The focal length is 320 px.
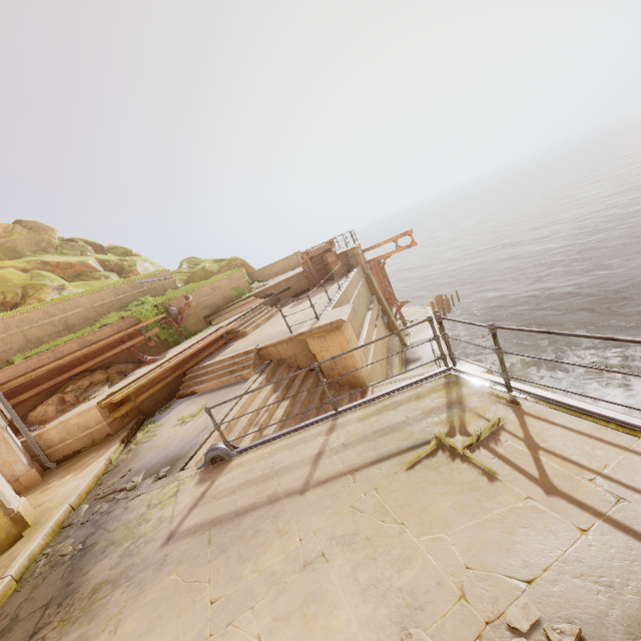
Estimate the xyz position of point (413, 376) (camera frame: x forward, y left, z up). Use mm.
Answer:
(9641, -2787, -1672)

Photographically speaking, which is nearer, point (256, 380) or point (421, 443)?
point (421, 443)

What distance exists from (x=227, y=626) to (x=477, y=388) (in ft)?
13.2

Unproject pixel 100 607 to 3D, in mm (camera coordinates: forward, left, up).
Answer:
(3744, 2568, -3352)

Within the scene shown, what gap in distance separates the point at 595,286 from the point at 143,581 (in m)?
29.4

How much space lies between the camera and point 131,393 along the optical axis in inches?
368

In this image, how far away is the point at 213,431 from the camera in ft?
23.7

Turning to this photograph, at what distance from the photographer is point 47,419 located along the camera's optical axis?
9516 millimetres

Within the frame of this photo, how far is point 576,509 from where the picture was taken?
8.70 ft

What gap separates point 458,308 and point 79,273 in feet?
97.2

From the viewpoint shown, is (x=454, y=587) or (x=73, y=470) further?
(x=73, y=470)

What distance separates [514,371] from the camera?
1666cm

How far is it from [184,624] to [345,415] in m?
3.22

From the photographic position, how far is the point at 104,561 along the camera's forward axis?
14.7ft

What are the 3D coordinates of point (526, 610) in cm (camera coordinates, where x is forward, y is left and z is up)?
(218, -140, -197)

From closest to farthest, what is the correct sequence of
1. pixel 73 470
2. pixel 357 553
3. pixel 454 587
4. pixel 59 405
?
pixel 454 587 → pixel 357 553 → pixel 73 470 → pixel 59 405

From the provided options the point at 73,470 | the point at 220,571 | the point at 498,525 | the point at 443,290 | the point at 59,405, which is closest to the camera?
the point at 498,525

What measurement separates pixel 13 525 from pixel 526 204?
8814cm

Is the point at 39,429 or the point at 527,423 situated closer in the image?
the point at 527,423

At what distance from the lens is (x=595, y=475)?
9.34ft

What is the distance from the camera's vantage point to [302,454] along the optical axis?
4.93 meters

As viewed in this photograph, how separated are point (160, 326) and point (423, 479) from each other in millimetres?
13223

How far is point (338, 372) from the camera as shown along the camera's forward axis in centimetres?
967
